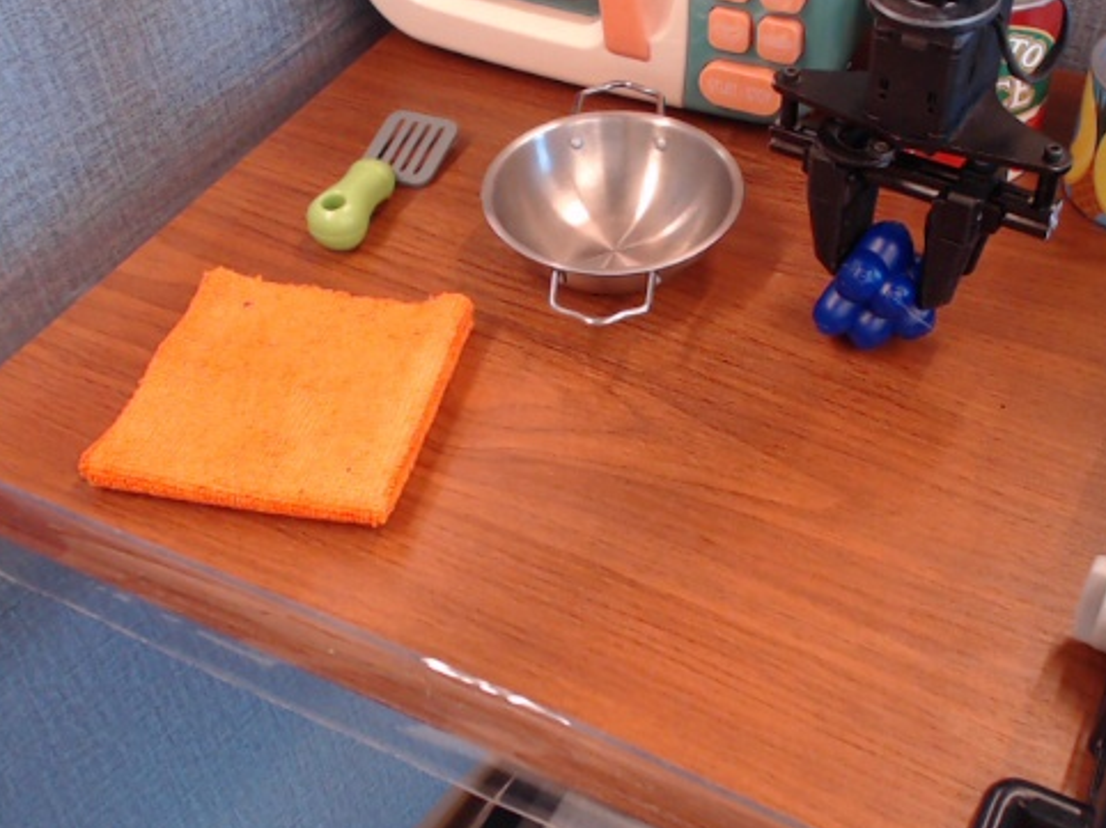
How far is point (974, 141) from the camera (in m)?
0.440
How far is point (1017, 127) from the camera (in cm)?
44.4
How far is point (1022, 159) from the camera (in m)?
0.432
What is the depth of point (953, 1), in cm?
40.6
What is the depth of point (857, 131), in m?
0.472
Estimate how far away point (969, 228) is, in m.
0.450
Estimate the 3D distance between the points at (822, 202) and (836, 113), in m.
0.033
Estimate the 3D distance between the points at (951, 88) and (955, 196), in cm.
3.6
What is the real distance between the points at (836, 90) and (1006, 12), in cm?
5.8
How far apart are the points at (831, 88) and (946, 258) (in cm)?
6.8
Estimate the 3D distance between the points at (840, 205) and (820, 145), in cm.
2.2
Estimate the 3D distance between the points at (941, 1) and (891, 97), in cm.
3.8
